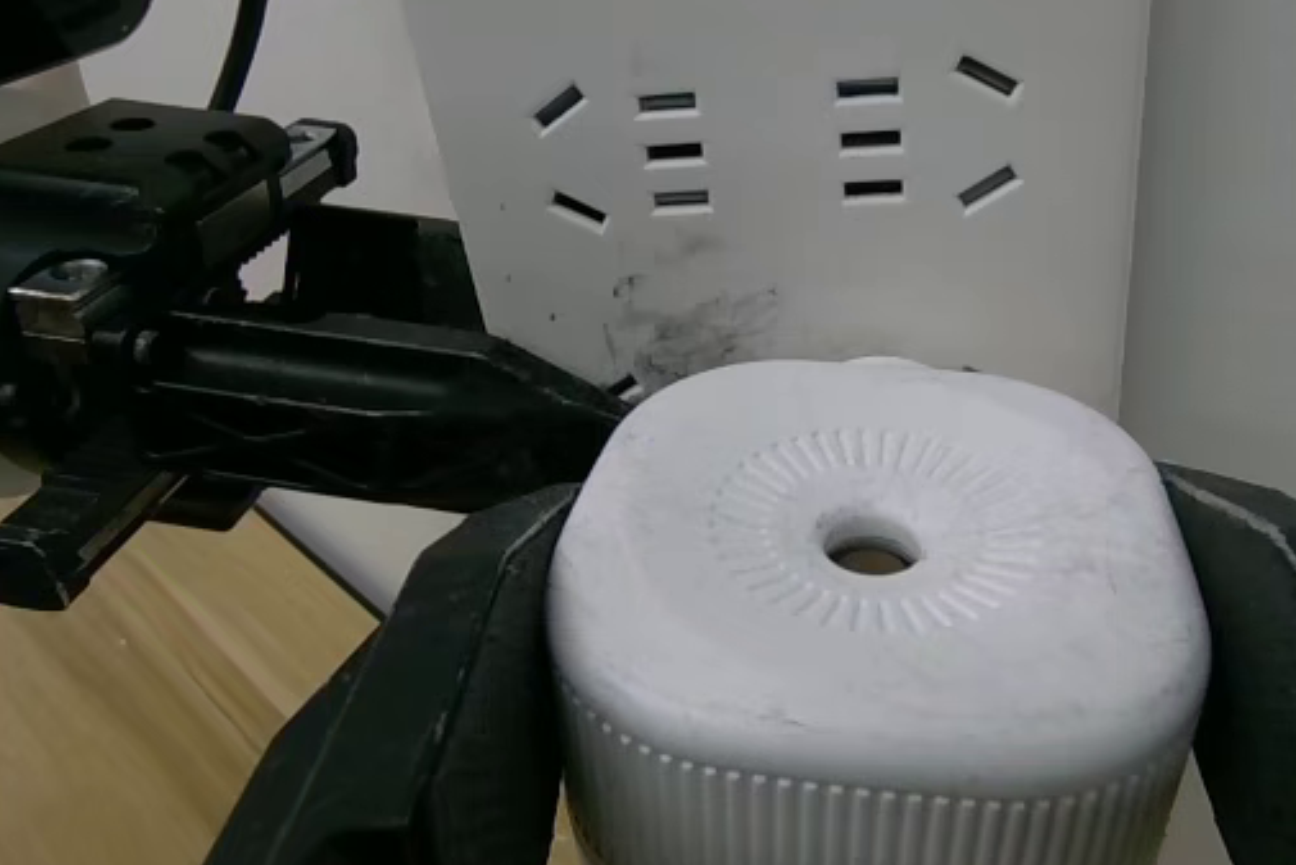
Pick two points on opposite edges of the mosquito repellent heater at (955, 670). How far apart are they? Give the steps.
True size ~ 5.1 cm
Endpoints: (566, 718), (1210, 639)
Size in the image = sqrt((1210 - 566)**2 + (718 - 639)**2) = 649 px
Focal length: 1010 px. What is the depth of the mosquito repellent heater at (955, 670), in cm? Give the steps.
Distance = focal length * true size / size in the image = 1010 * 5.1 / 649 = 7.9 cm
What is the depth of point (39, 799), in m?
0.382
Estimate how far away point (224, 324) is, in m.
0.135
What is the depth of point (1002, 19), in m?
0.108
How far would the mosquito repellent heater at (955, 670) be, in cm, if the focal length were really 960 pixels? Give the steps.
Distance = focal length * true size / size in the image = 960 * 5.1 / 649 = 7.5 cm
